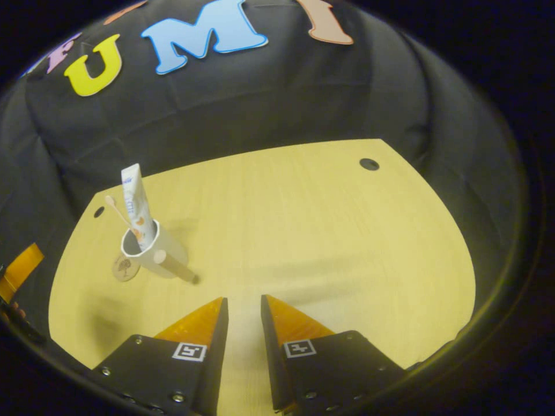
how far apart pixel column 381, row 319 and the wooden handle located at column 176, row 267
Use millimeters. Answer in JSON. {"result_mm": 302}
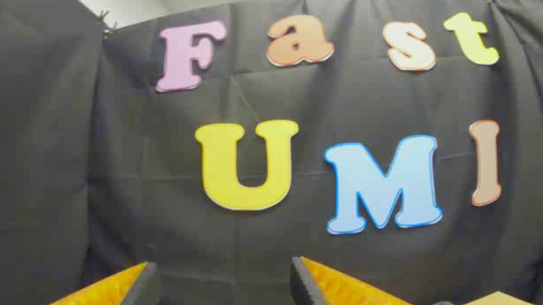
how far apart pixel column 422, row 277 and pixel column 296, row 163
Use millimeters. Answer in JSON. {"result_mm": 736}
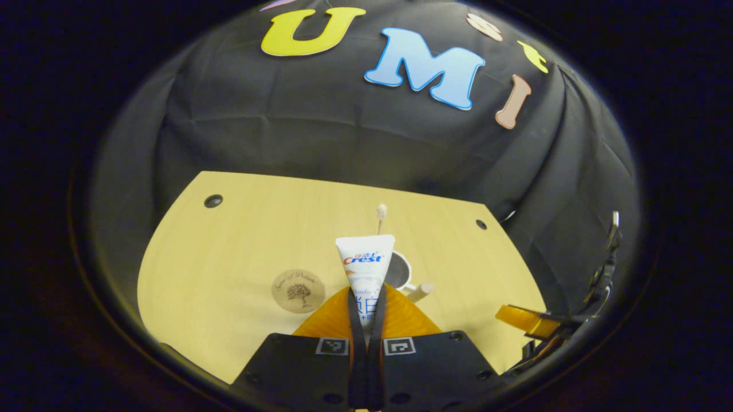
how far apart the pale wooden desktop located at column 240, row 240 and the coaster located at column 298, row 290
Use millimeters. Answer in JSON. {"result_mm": 154}
